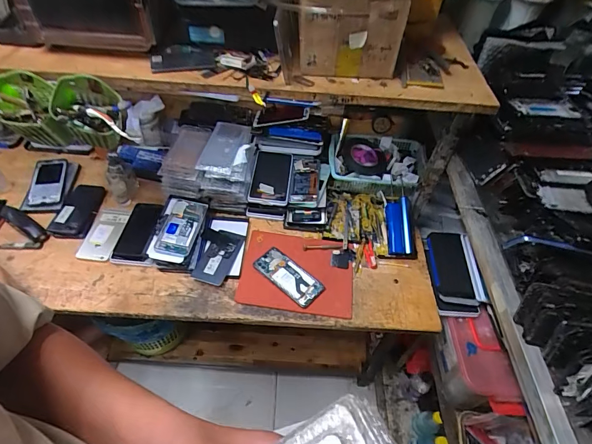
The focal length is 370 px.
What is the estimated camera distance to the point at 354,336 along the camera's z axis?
1304 mm

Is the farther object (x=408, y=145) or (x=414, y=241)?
(x=408, y=145)

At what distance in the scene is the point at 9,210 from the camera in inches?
32.70

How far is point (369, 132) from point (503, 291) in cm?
58.6

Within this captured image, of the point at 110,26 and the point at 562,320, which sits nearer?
the point at 562,320

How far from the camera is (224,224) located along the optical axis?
0.93 m

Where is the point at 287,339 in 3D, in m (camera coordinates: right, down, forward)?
(-0.031, 0.419, 1.302)

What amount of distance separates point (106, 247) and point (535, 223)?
33.61 inches

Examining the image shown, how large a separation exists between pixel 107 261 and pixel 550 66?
0.98 metres

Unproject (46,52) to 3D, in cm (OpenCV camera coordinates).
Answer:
(-41.3, -28.1, 60.8)

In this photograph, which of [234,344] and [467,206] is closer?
[467,206]

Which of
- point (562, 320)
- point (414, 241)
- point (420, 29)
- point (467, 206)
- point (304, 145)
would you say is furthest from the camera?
point (304, 145)

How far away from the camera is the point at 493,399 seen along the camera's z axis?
732 mm

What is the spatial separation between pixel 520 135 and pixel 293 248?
515 millimetres

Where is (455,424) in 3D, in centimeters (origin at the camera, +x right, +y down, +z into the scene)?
(34.7, 44.2, 80.1)

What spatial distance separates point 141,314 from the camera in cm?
75.7

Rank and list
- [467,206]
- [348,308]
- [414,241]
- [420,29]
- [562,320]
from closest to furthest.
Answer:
[562,320] → [420,29] → [467,206] → [348,308] → [414,241]

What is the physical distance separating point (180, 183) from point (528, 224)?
0.71m

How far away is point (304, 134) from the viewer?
0.98 m

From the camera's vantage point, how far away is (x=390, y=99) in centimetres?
61.0

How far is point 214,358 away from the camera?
1.25 meters

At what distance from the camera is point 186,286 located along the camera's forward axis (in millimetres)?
803

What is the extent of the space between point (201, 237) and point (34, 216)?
1.247 ft
